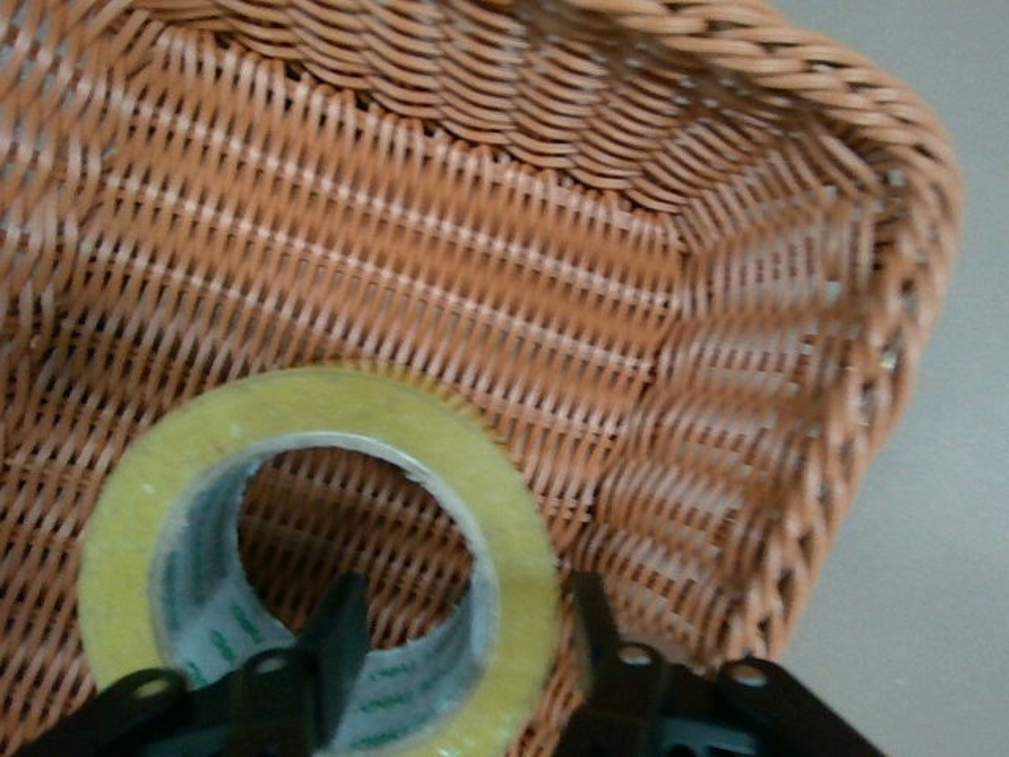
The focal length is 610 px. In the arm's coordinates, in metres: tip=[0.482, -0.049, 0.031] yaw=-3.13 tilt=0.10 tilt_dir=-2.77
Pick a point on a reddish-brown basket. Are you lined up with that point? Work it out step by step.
Reddish-brown basket: pixel (656, 227)
Where the gripper would land: (468, 603)
Error right in the image ≈ 0.059 m
Error up in the image ≈ 0.103 m
Image right, in the arm's axes = (cos(yaw), sin(yaw)) = (cos(-3.13), sin(-3.13)) = (-1.000, -0.012)
Image up, in the arm's axes = (-sin(yaw), cos(yaw)) = (0.012, -1.000)
Move = error right * image right + error up * image up = 0.059 * (-1.000, -0.012) + 0.103 * (0.012, -1.000) = (-0.058, -0.104) m
New position = tip + move = (0.482, -0.049) + (-0.058, -0.104) = (0.424, -0.153) m
Length of the move = sqrt((-0.058)^2 + (-0.104)^2) = 0.119 m
Lined up (within 0.02 m)? 0.119 >= 0.02, so no
